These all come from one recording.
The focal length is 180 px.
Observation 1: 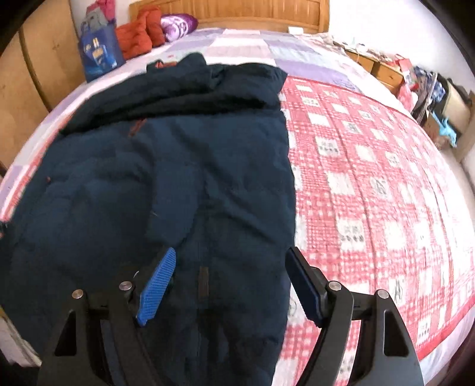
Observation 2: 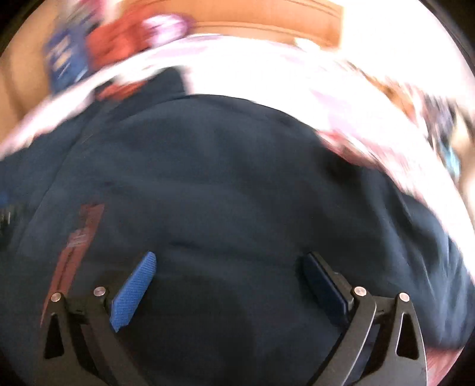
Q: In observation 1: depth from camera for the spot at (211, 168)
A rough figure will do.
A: 196 mm.
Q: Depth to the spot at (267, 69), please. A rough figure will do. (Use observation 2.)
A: 399 mm.
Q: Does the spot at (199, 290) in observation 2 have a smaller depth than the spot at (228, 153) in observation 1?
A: Yes.
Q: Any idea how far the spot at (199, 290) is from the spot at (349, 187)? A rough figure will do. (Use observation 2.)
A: 140 mm.
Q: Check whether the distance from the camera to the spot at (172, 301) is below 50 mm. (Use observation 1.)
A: No.
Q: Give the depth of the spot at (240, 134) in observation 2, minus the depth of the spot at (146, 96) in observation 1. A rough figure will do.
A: -113 mm.
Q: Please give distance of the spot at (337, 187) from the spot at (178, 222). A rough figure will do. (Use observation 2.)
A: 128 mm.
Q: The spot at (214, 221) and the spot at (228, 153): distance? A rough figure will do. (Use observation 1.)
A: 84 mm.
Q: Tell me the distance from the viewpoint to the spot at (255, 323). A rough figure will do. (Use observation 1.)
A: 115 mm.
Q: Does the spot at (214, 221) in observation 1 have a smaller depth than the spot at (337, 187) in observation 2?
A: No.
